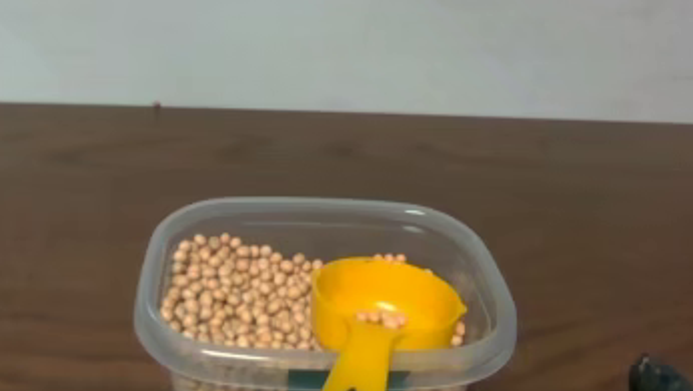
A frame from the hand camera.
Comparing how far the spot at pixel <177, 13> and the spot at pixel <681, 25> are from the camera, the nearer is the spot at pixel <177, 13>.
The additional distance from the camera to the spot at pixel <345, 157>, beyond the spot at pixel <377, 255>, is 21.2 cm.
The vector from the spot at pixel <377, 255> to the spot at pixel <657, 75> has a length of 46.9 cm.
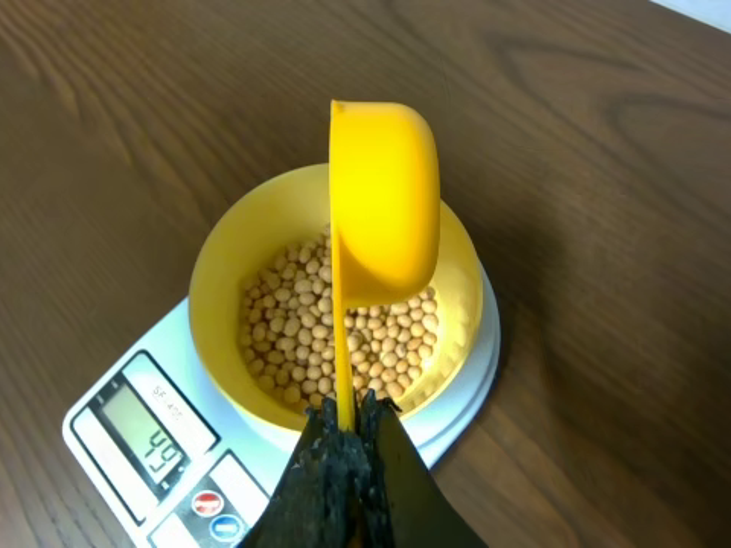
Comparing how far the spot at pixel <471, 306> and the spot at pixel <360, 509> are from the camera, the nearer is the spot at pixel <360, 509>.
The vector from the spot at pixel <66, 347> to the spot at pixel <471, 306> has a length of 23.6 cm.
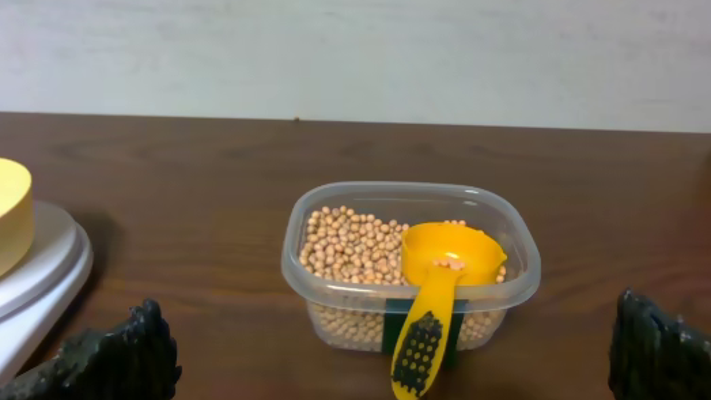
Comparing how far the spot at pixel <649, 272> and the spot at pixel <498, 127> are from the camera, the nearer is the spot at pixel <649, 272>.
The vector from the spot at pixel <386, 335> to the spot at pixel <681, 97> has a length of 61.8 cm.
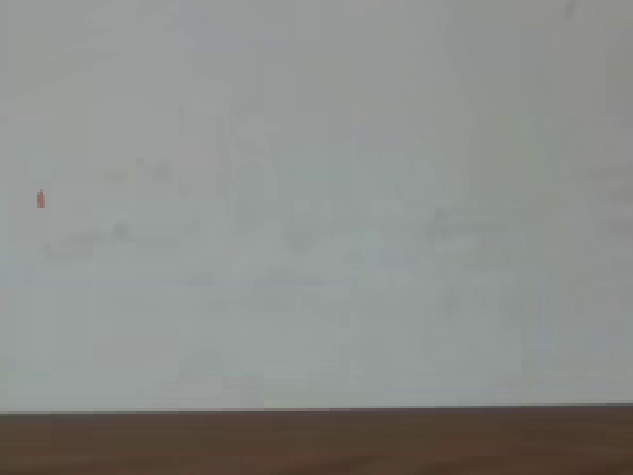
The vector from the spot at pixel <49, 353> to the spot at pixel <193, 201> has a length of 15.9 cm.
